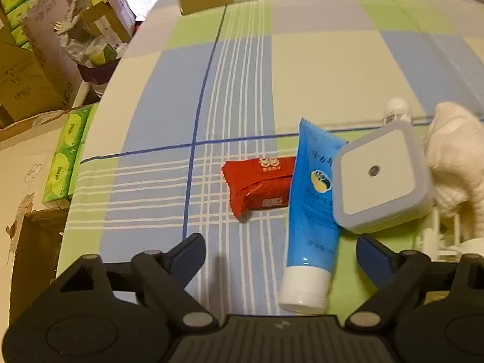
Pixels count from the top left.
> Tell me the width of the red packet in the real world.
4.2cm
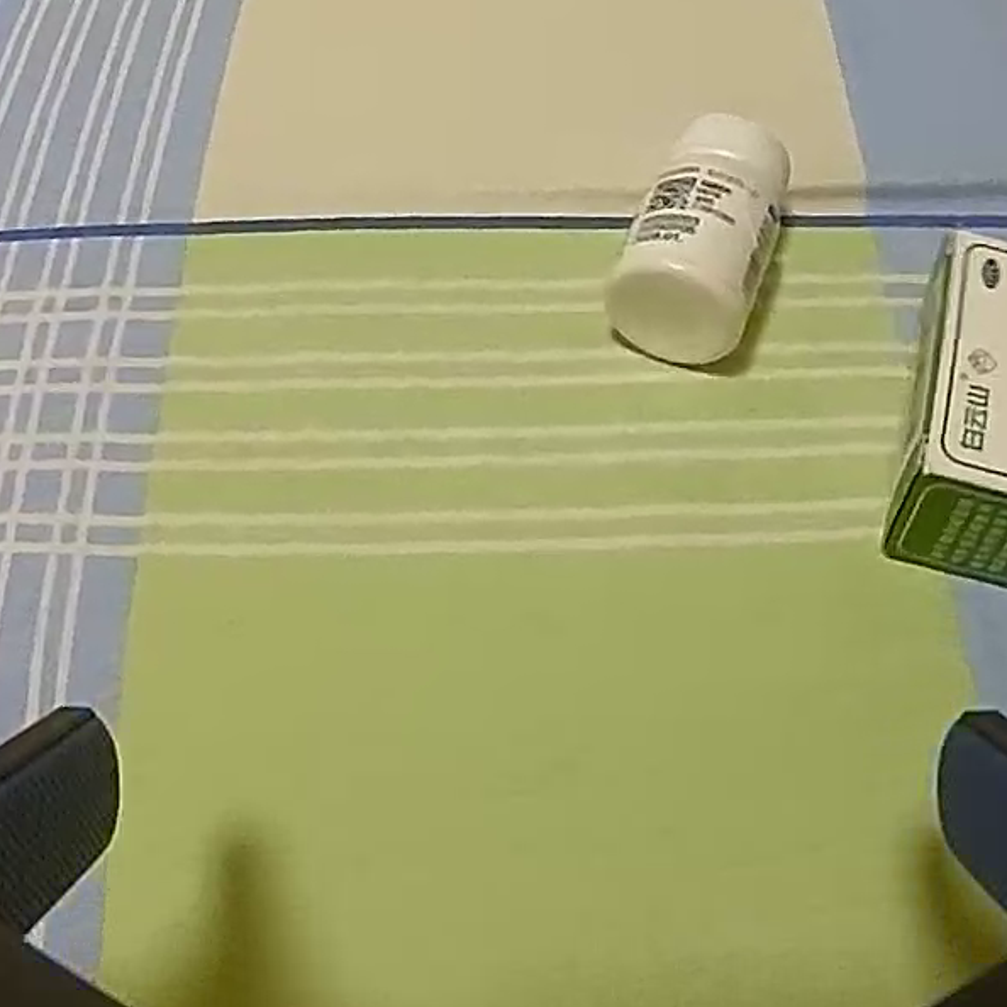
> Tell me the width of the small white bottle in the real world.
2.6cm
